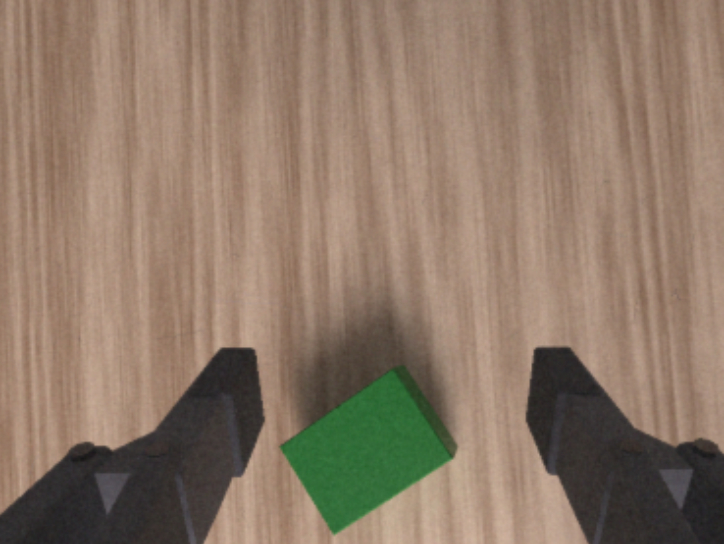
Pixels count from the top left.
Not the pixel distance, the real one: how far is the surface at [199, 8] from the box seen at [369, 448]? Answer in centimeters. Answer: 25.7 cm
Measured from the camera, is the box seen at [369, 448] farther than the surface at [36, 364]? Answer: no
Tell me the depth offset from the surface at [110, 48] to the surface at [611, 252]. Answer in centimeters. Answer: -8.9 cm
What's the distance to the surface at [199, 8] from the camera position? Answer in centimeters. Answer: 31.1 cm
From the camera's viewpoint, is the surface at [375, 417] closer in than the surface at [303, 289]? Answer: yes
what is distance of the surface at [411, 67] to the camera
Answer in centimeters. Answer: 27.4 cm
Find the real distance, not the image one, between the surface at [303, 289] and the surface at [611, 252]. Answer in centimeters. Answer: 15.4 cm
